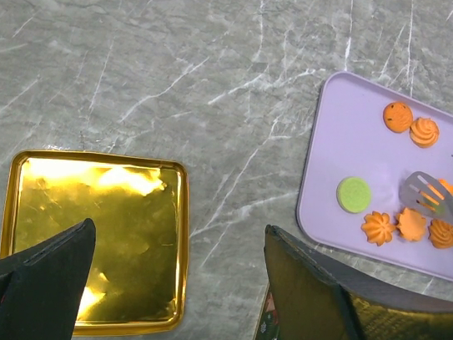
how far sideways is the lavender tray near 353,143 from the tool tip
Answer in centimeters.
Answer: Around 21 cm to the right.
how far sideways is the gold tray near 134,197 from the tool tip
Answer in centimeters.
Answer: Around 6 cm to the left.
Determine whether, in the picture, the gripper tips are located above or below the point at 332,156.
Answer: The gripper tips appear below the point at 332,156 in the picture.
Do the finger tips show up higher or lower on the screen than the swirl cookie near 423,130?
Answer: In the picture, the finger tips appear lower than the swirl cookie near 423,130.
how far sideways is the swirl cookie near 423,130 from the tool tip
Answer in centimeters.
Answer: Around 31 cm to the right.
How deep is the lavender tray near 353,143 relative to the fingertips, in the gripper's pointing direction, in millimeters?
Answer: 234 mm forward.
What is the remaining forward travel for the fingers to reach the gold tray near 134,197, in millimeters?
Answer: Still 133 mm.
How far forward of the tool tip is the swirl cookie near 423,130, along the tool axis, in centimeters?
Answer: 26 cm in the pointing direction.
